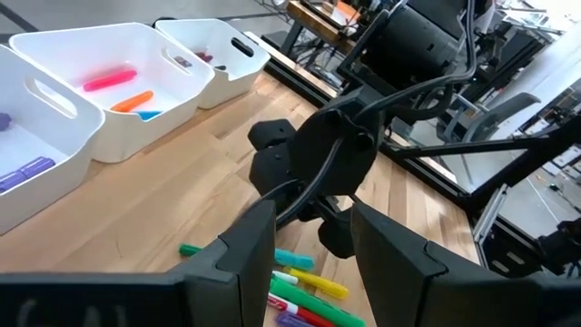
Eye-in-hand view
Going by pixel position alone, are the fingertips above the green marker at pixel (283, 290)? Yes.
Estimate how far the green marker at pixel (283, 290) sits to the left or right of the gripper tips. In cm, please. Left: 2.0 cm.
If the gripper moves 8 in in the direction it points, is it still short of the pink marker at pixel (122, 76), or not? Yes.
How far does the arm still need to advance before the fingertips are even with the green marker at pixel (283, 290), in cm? Approx. 15.8 cm.
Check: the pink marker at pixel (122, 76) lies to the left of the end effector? Yes.
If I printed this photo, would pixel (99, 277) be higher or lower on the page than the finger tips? Lower.
